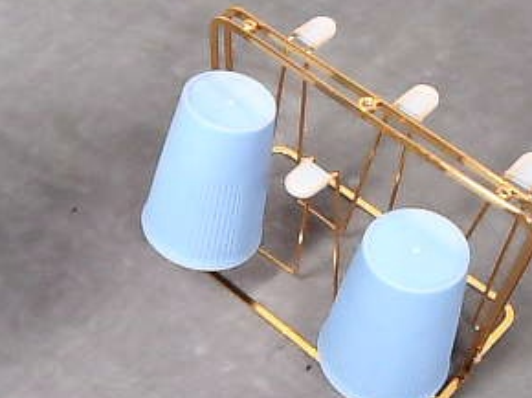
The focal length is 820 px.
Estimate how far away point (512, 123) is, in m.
0.670
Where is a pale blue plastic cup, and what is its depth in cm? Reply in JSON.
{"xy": [206, 197], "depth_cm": 47.8}
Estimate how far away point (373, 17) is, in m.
0.731
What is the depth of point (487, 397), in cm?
54.5
